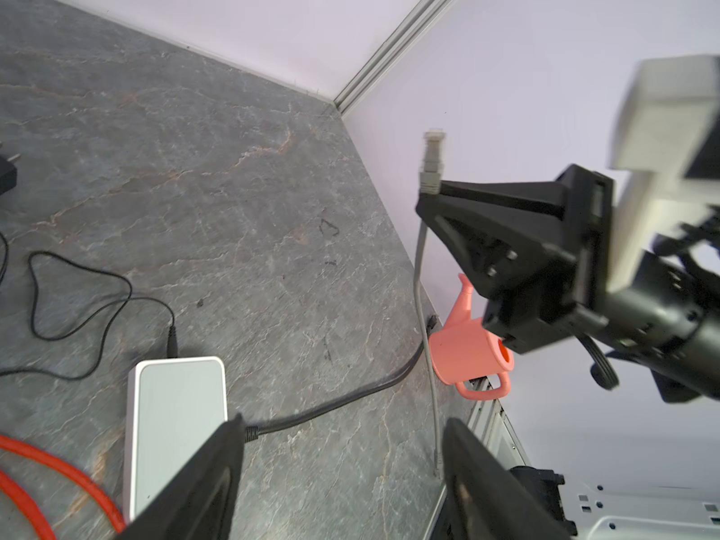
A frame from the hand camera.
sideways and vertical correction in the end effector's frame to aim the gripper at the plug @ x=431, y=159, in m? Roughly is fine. Right: 0.06 m, then up: 0.06 m
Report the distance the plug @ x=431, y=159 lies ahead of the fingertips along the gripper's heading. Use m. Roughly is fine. Around 0.12 m
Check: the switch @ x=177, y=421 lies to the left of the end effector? Yes
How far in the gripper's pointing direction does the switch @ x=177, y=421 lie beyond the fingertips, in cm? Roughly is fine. Around 10 cm
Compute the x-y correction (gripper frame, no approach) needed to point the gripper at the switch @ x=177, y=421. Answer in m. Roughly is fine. Left: 0.12 m, then down: 0.12 m
